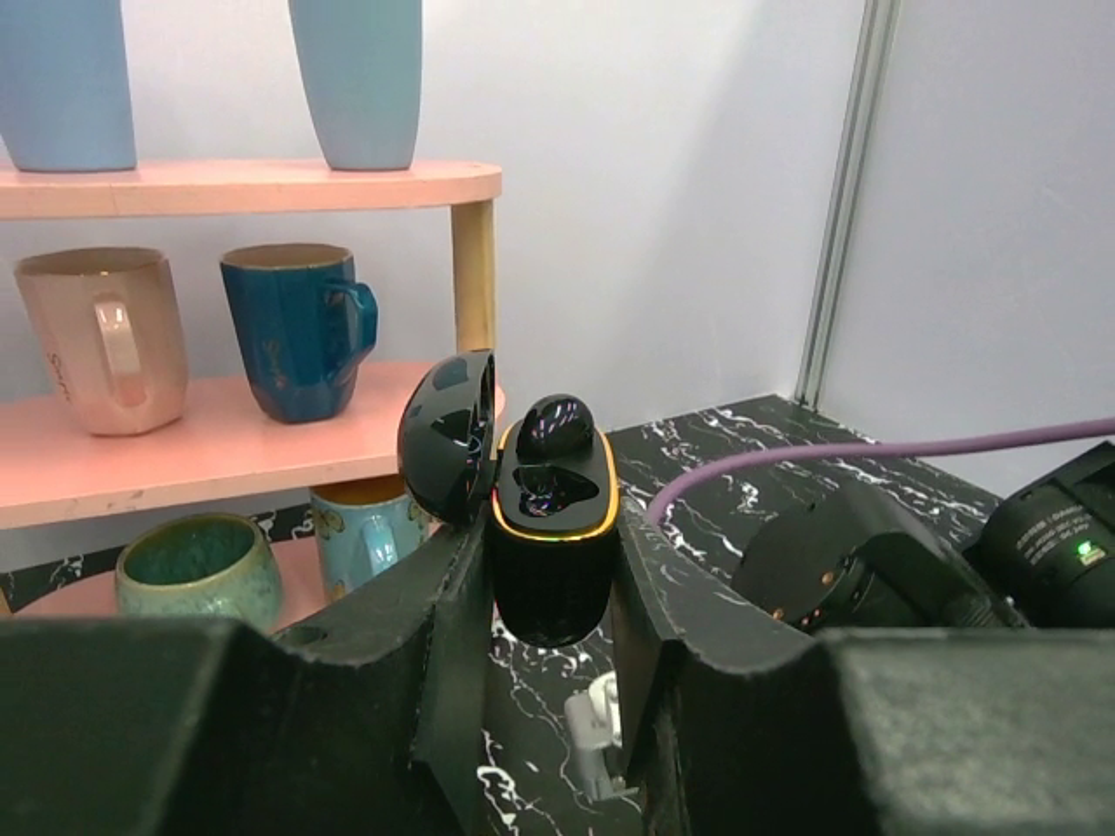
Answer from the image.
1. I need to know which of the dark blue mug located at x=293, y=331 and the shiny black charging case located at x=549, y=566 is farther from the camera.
The dark blue mug
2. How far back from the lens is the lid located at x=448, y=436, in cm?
11.1 centimetres
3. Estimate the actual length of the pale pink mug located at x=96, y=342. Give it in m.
0.121 metres
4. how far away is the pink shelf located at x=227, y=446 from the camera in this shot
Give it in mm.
437 millimetres
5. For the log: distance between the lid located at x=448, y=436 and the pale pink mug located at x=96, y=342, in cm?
38.7 centimetres
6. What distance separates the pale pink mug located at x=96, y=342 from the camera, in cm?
39.7 centimetres
